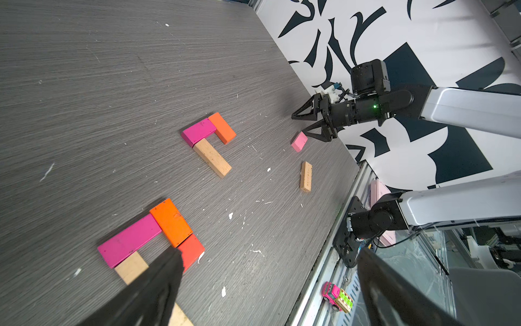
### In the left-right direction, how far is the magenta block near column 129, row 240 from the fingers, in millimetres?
It comes to 170 millimeters left.

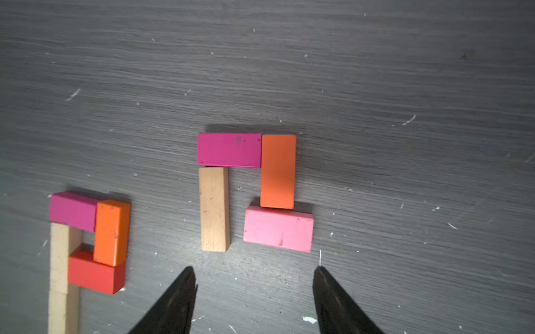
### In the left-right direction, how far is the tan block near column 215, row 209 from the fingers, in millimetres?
It comes to 41 millimeters left.

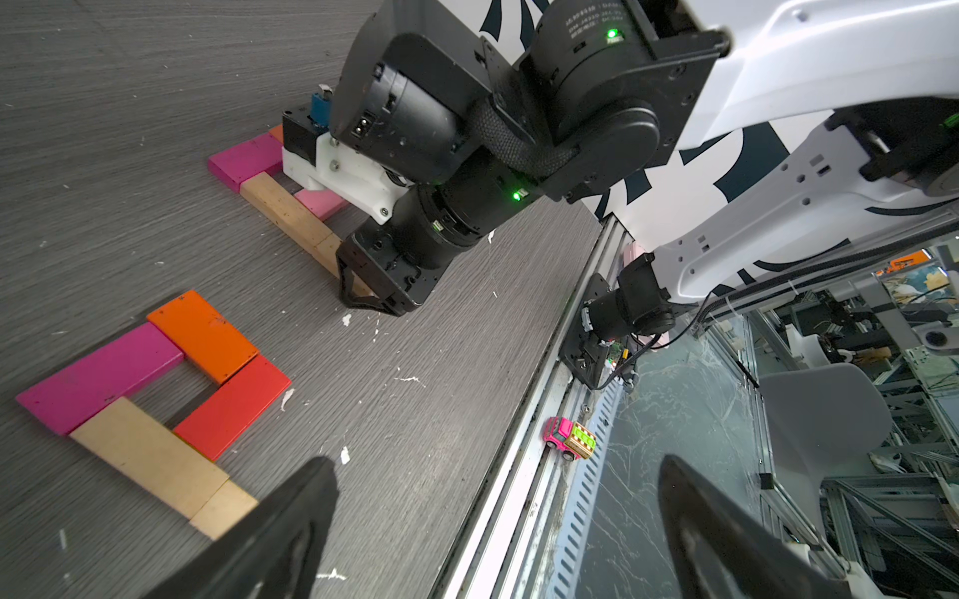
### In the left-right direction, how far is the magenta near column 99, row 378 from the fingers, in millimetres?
It comes to 223 millimeters left.

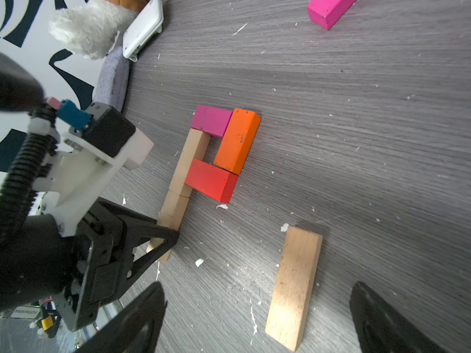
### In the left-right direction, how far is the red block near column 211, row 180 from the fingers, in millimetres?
It comes to 53 millimeters left.

